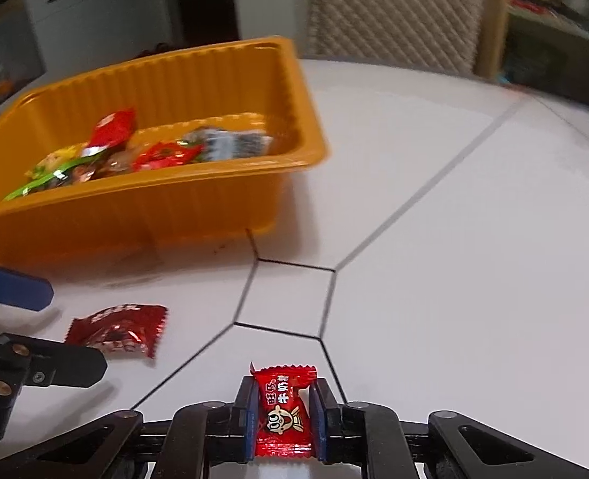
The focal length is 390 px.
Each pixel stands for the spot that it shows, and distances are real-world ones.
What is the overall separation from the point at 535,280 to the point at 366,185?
0.130 metres

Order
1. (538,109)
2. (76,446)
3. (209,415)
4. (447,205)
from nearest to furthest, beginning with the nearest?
1. (76,446)
2. (209,415)
3. (447,205)
4. (538,109)

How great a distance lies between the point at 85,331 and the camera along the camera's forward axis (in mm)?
184

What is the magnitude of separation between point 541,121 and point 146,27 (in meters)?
2.925

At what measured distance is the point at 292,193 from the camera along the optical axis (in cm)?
27.1

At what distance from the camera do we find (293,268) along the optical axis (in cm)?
22.4

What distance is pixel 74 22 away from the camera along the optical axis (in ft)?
6.117

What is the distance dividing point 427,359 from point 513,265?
0.301 feet

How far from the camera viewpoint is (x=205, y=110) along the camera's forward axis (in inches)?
13.74

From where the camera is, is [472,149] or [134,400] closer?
[134,400]

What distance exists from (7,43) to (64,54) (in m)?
0.368

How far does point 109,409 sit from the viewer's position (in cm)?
16.5

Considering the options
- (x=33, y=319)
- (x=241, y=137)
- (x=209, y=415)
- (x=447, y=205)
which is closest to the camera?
(x=209, y=415)

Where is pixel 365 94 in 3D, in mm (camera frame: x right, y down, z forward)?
(72, -149, 387)

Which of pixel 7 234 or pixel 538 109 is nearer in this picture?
pixel 7 234

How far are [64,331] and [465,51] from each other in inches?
40.93

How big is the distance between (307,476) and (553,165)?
323 mm

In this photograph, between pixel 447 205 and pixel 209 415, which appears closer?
pixel 209 415

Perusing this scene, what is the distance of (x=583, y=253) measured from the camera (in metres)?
0.226

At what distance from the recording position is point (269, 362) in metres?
0.183

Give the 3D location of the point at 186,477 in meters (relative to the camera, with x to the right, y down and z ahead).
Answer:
(-0.019, 0.041, 0.059)

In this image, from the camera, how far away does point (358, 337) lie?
0.624ft

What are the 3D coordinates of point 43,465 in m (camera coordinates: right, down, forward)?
(-0.047, 0.040, 0.054)
